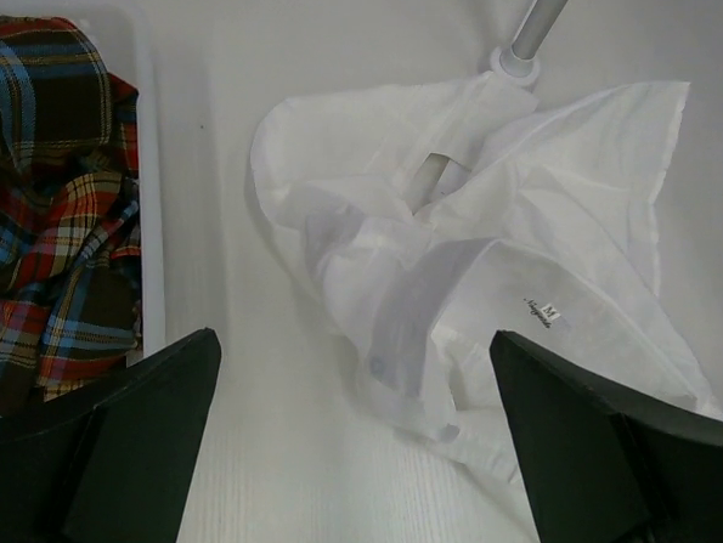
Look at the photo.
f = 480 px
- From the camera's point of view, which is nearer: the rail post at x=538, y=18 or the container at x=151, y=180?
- The container sits closer.
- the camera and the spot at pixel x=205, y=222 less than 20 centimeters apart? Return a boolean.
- false
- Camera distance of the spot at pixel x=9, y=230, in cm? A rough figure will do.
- Depth: 31 centimeters.
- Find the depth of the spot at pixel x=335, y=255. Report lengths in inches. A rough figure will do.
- 12 inches from the camera.
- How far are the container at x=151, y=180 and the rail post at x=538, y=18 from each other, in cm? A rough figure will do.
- 37 centimeters or so.
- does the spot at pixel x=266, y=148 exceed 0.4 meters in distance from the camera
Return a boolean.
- true
